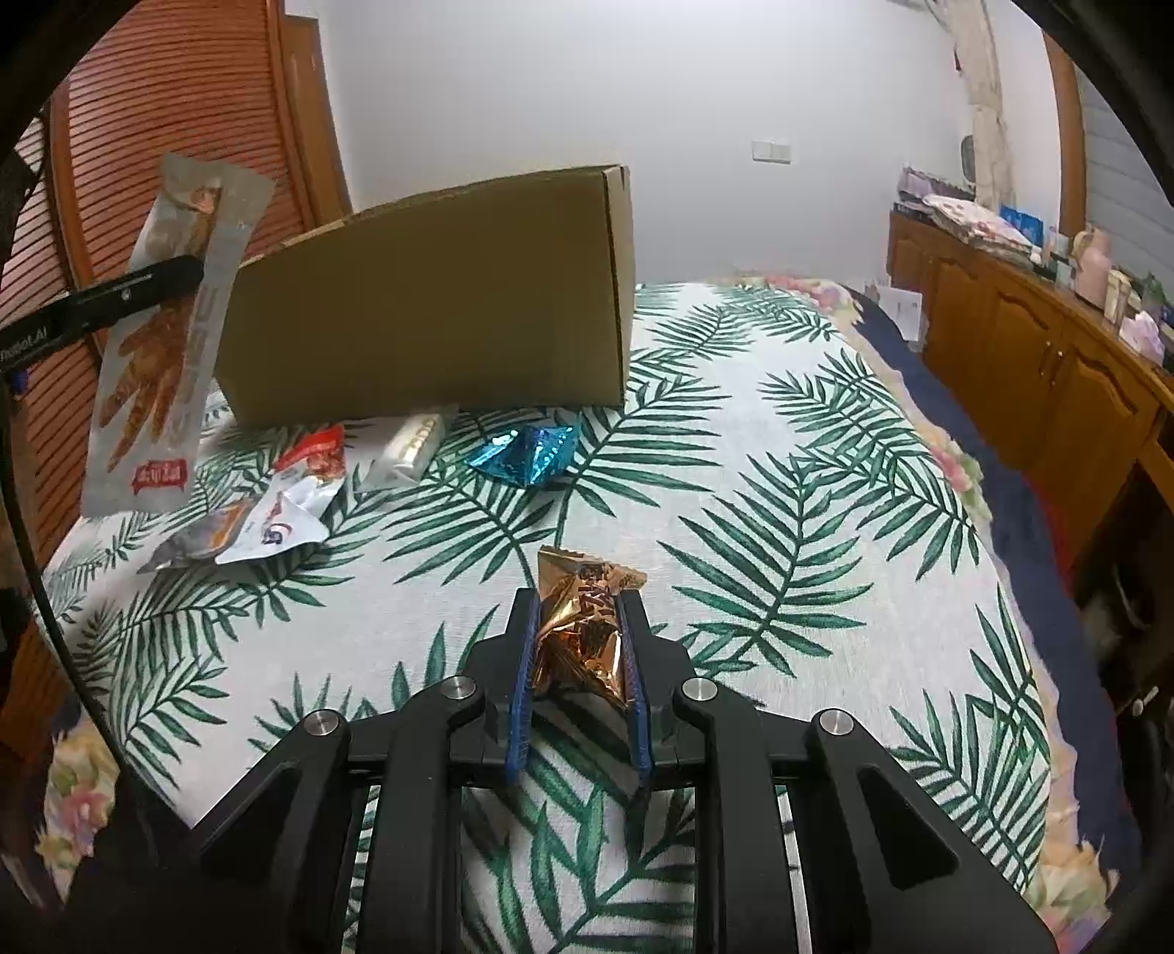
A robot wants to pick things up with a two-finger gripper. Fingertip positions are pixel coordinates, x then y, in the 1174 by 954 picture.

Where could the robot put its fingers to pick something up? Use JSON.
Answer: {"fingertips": [[489, 481], [618, 475]]}

